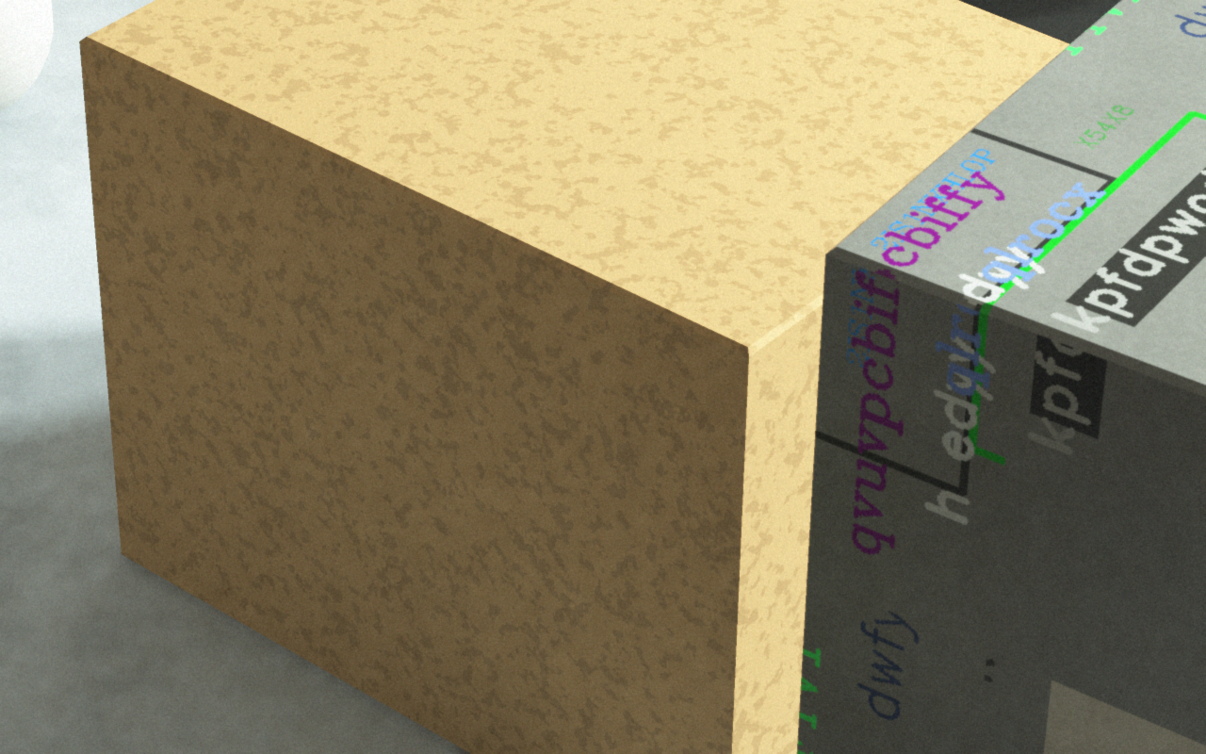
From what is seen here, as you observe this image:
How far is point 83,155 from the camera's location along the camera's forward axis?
0.698 metres

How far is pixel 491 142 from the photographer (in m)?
0.517

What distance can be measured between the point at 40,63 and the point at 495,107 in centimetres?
19.7

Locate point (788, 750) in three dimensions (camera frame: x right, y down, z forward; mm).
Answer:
(27, 54, 530)

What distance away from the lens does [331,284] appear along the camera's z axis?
1.730 feet

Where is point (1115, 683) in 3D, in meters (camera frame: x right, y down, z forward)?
(0.052, 0.031, 0.369)

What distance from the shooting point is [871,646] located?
38.7 cm

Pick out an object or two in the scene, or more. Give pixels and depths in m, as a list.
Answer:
- box (504, 332): 0.507 m

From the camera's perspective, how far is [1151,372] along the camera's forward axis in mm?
347

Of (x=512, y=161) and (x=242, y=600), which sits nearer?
(x=512, y=161)

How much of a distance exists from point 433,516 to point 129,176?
0.069m

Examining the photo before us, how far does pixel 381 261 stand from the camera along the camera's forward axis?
20.37 inches

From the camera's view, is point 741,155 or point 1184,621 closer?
point 1184,621

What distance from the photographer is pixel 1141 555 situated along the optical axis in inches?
14.11

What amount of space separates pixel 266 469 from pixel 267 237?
0.044m

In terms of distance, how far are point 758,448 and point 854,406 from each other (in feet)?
0.384

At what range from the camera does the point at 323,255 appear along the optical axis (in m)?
0.525

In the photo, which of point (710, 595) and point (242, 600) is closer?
point (710, 595)
